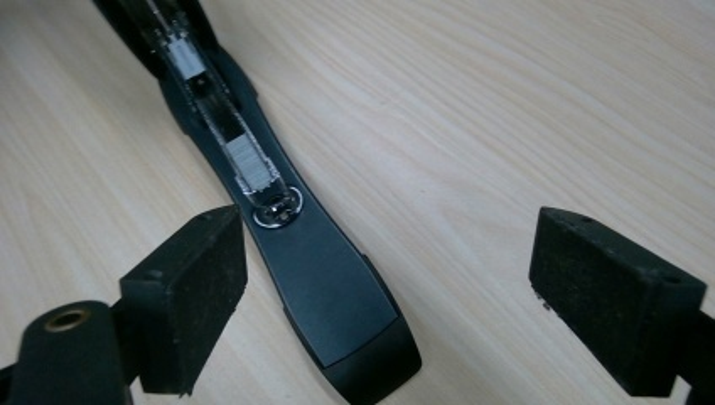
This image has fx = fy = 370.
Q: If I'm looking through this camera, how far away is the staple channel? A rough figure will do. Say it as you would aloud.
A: Eighteen centimetres.
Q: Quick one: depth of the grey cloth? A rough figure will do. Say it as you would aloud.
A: No grey cloth in this image.
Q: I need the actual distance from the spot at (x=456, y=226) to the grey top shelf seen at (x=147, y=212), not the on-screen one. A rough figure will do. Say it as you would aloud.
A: Not in this picture.
